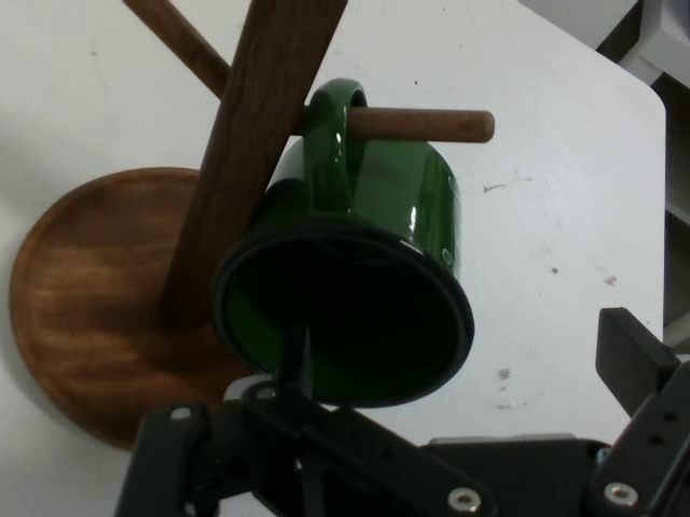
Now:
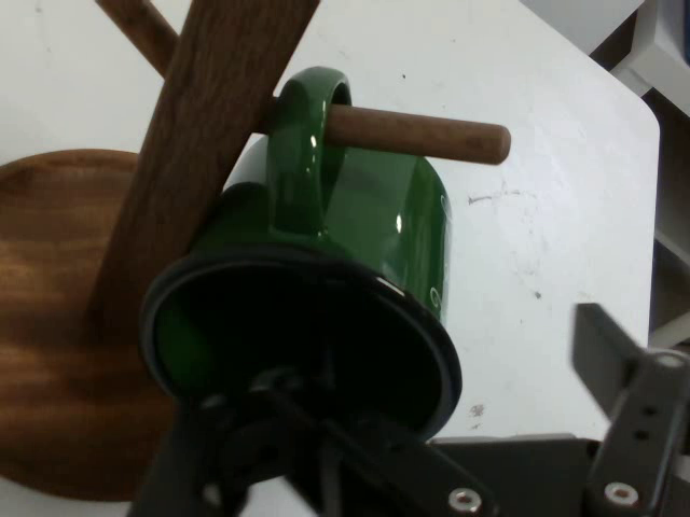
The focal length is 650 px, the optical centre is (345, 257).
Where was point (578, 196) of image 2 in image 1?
[588, 179]
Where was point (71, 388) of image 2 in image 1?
[153, 364]
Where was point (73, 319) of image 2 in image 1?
[150, 308]
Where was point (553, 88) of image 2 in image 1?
[558, 81]
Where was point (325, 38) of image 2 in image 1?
[341, 54]
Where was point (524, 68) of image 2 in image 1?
[529, 65]
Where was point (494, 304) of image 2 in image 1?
[513, 280]
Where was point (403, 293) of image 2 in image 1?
[421, 252]
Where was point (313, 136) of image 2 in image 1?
[338, 133]
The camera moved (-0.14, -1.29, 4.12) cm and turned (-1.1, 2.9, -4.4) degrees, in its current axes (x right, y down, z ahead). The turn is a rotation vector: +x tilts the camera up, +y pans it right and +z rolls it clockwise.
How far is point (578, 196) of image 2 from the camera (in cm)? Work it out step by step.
Match in image 1: (588, 179)
Lens distortion: small
With the camera's turn undone = (588, 179) rotated by (1.1, -2.9, 4.4) degrees = (557, 185)
Shift in x = 557 − 578 = -21 px
Pixels from centre = 557 − 345 = 212 px
Depth = (focal length × move right − pixels from centre × move ahead) / shift = (650 × (-0.14) − 212 × 4.12) / (-21) = (-91 − 873.44) / (-21) = -964.44 / (-21) = 45.9 cm
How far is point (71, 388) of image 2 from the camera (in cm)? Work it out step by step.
Match in image 1: (153, 364)
Lens distortion: small
With the camera's turn undone = (153, 364) rotated by (1.1, -2.9, 4.4) degrees = (110, 336)
Shift in y = 336 − 388 = -52 px
Pixels from centre = 336 − 257 = 79 px
Depth = (focal length × move down − pixels from centre × move ahead) / shift = (650 × (-1.29) − 79 × 4.12) / (-52) = (-838.5 − 325.48) / (-52) = -1163.98 / (-52) = 22.4 cm
